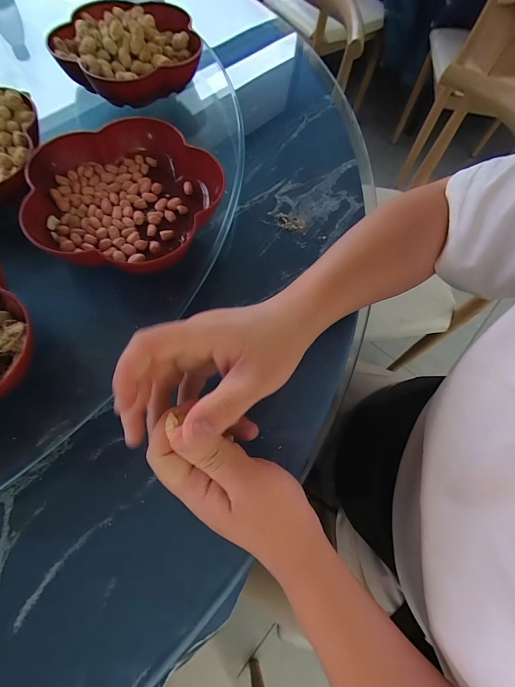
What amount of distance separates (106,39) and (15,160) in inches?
8.62

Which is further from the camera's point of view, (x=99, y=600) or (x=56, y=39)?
(x=56, y=39)

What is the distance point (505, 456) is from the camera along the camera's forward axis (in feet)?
0.738

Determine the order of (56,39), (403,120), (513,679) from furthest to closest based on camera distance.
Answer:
(403,120) > (56,39) > (513,679)

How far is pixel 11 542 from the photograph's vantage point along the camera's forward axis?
0.241m

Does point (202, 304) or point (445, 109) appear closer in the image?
point (202, 304)

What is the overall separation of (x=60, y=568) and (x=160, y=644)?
92 mm

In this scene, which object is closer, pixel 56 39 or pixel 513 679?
pixel 513 679

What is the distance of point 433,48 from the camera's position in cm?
127.7

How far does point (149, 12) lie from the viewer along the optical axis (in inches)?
16.35

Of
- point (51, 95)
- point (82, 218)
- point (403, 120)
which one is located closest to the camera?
point (82, 218)

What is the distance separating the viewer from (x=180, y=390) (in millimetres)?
253

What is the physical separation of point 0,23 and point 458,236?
1.028 meters

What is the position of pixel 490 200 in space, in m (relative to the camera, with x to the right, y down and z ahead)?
(0.194, -0.120, 0.288)

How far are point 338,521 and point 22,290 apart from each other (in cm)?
44.4

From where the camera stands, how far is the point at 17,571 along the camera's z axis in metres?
0.234

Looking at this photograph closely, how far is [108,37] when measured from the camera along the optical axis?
38.8 centimetres

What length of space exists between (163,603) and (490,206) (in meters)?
0.409

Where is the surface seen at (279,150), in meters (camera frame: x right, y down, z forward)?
(0.027, -0.260, 0.448)

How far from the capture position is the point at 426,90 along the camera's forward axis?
4.590ft

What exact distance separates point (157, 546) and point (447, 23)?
5.921 ft

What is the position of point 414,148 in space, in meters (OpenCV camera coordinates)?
(0.577, -0.724, 1.263)

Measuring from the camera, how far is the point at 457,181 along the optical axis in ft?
1.076
